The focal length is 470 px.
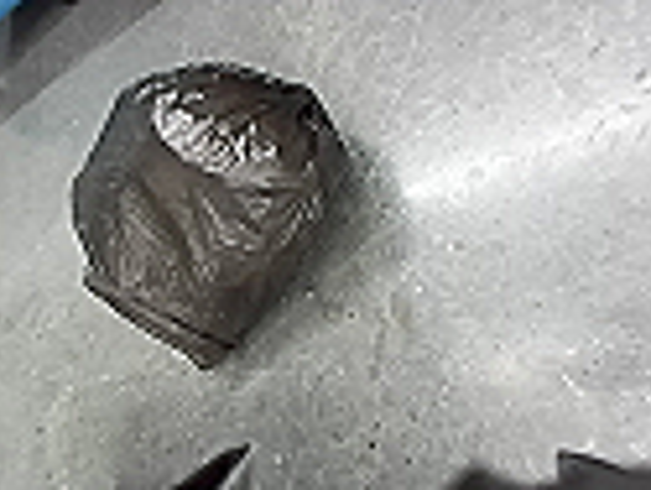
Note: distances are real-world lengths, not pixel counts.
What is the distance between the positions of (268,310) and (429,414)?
24.5 centimetres

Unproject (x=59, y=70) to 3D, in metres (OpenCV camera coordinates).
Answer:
(-0.565, -0.373, 1.024)

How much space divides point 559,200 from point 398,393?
0.261m

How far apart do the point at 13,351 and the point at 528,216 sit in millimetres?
973

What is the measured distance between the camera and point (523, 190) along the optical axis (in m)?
0.475

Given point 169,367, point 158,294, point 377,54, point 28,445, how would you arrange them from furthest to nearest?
point 28,445, point 169,367, point 377,54, point 158,294

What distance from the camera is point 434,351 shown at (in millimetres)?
496

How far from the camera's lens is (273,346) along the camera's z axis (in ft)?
1.994

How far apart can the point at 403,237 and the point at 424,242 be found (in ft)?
0.086

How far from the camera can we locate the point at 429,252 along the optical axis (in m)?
0.516

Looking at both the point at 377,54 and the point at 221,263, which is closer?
the point at 221,263

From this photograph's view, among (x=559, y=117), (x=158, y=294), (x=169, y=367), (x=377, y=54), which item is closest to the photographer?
(x=559, y=117)

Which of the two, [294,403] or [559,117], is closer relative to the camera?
[559,117]

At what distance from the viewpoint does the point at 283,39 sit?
68.4cm

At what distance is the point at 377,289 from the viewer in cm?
54.2

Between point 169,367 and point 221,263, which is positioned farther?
point 169,367

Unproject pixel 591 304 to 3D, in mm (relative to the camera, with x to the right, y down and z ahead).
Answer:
(246, 55, 426)

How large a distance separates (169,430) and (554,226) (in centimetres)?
57.7

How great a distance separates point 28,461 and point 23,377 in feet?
0.494

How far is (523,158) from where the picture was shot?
1.574ft

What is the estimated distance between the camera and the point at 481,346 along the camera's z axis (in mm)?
471

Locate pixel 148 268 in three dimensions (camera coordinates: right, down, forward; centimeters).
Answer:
(-18.8, 2.5, 51.1)

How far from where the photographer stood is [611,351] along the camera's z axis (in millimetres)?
410
